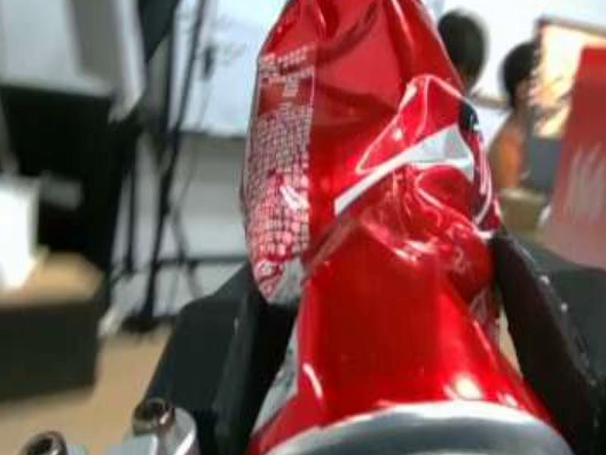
**Question:** Please compute the straight-line distance between the point at column 501, row 248 and the point at column 9, row 377. Use meters.
**Answer:** 0.48m

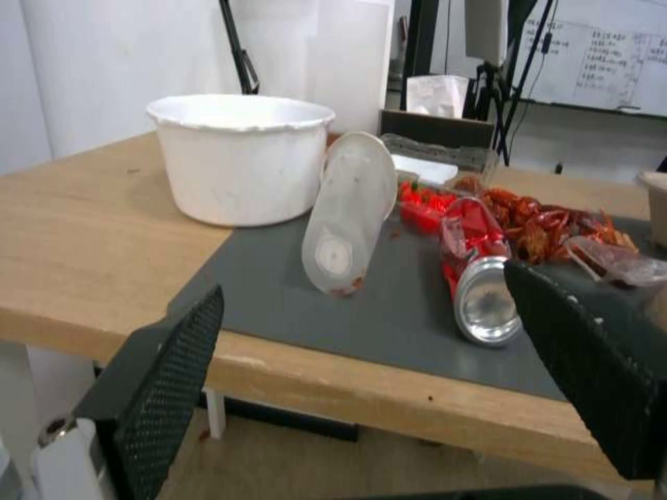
**Question:** Please compute the straight-line distance between the point at column 580, row 242 and the cup at pixel column 348, row 207. Use meters.
**Answer:** 0.25m

